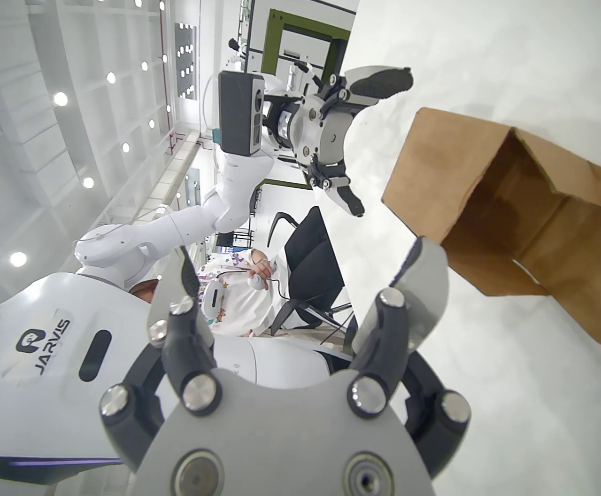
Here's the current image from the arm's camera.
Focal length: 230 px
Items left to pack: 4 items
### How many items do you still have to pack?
There are 4 items left to pack.

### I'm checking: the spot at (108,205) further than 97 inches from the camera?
yes

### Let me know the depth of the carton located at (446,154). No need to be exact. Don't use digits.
six inches

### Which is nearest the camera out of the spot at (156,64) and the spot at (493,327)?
the spot at (493,327)

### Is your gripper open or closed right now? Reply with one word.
Open

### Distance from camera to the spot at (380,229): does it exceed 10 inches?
yes

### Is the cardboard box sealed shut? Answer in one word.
No

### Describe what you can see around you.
A brown cardboard box sits open on a white surface, near a second robot arm with a metal and black gripper. A white robot body marked JARVIS is on the left, and a person in a patterned white top is near a black chair. The room is bright, with many ceiling lights.

